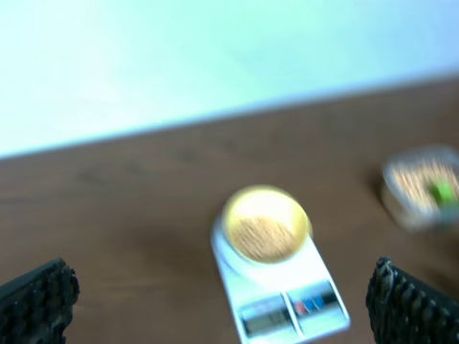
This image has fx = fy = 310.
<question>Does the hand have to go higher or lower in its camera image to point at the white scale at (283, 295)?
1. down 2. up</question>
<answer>1.</answer>
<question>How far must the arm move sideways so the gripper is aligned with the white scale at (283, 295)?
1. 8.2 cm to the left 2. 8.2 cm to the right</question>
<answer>2.</answer>
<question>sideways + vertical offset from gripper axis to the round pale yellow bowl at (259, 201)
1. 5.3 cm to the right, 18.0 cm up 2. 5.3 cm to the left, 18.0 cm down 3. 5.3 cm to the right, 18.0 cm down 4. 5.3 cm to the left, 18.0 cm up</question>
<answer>3.</answer>
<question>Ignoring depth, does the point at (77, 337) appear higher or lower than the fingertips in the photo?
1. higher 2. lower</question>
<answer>2.</answer>
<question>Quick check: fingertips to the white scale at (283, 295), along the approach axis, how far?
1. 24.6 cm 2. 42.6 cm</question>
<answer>1.</answer>
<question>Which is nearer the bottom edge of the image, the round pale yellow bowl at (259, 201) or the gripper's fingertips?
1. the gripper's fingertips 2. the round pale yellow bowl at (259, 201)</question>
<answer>1.</answer>
